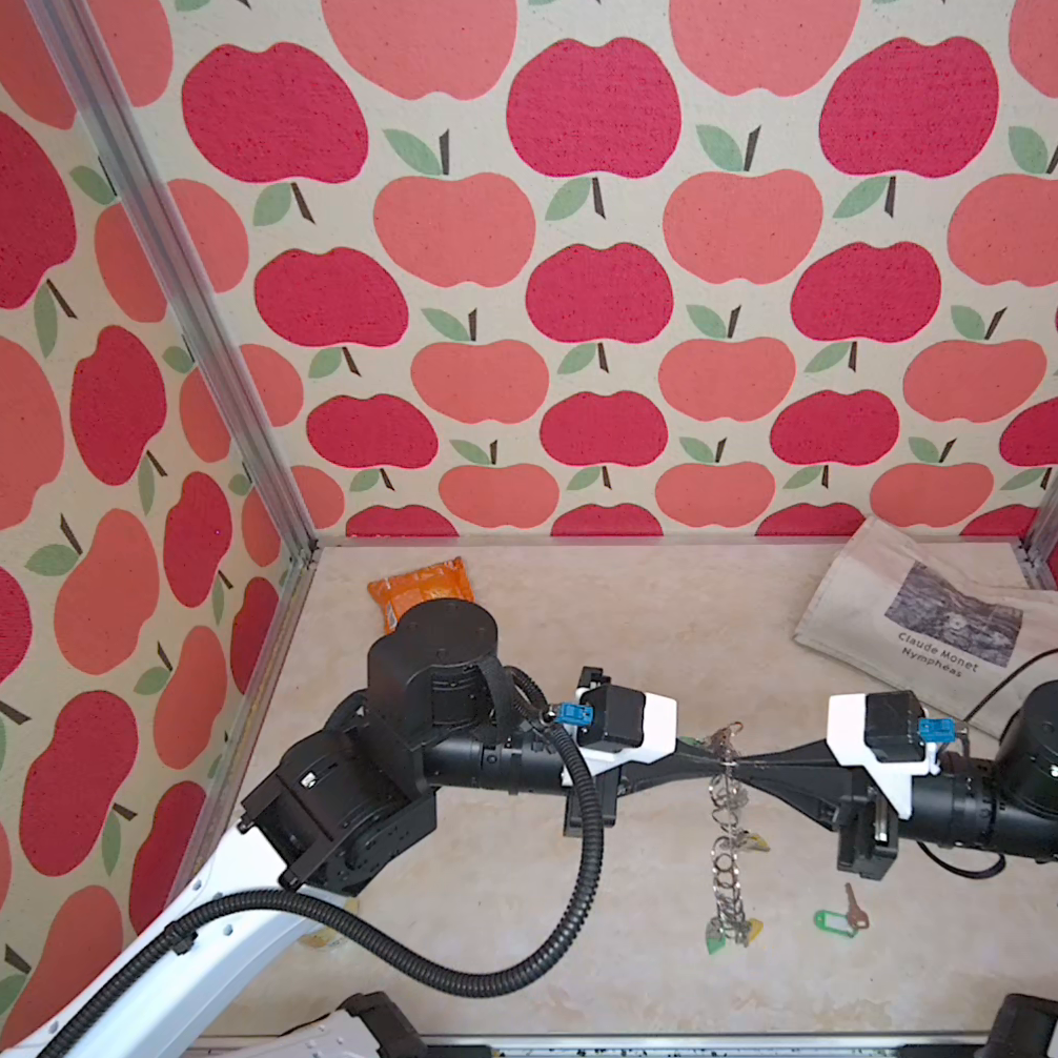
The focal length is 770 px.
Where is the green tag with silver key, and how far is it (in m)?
(848, 923), 0.849 m
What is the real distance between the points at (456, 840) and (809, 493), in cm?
73.2
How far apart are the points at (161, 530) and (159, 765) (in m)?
0.277
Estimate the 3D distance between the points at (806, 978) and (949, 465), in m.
0.767
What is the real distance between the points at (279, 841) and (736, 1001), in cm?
56.5
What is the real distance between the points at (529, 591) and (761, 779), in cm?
72.7
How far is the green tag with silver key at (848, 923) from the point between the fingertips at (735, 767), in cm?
44.6
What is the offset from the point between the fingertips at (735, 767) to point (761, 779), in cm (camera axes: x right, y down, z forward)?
1.7, 0.8, -0.2
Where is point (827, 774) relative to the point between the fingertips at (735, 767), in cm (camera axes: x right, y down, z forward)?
5.1, -0.3, -4.0
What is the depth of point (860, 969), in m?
0.824
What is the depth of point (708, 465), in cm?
117.6
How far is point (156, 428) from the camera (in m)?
0.915
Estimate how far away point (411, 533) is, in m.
1.283
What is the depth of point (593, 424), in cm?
112.3
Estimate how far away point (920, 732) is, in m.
0.408
